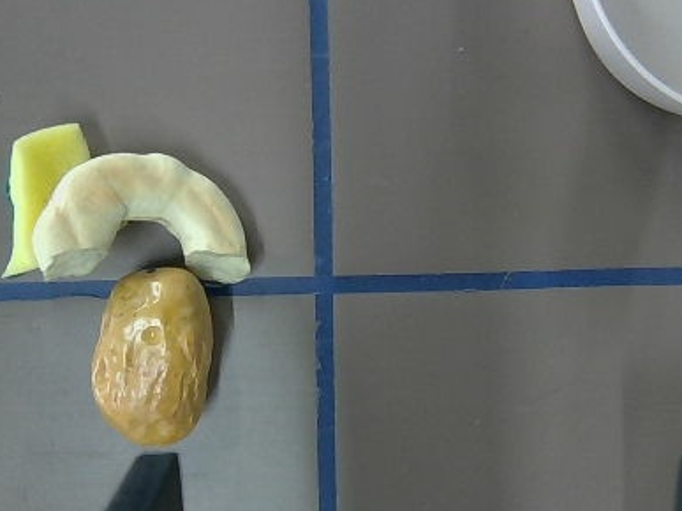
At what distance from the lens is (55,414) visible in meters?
0.45

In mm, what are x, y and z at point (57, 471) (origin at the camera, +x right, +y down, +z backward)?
(-154, 118, -444)

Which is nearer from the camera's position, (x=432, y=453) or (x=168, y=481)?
(x=168, y=481)

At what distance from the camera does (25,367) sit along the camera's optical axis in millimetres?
446

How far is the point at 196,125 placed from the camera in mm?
447

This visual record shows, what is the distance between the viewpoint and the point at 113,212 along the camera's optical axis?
39.9 cm

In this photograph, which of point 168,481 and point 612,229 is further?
point 612,229

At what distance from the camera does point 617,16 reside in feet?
1.46

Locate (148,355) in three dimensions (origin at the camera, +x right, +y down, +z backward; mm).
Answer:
(-95, 49, -404)

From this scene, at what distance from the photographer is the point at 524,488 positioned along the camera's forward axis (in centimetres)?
44.6

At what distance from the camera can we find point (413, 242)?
0.45 m

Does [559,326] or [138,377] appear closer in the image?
[138,377]

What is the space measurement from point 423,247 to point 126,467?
202 mm

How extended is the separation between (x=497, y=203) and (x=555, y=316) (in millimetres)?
70

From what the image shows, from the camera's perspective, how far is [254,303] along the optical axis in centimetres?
44.7

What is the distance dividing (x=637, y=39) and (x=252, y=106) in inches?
8.38

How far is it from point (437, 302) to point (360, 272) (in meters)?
0.05
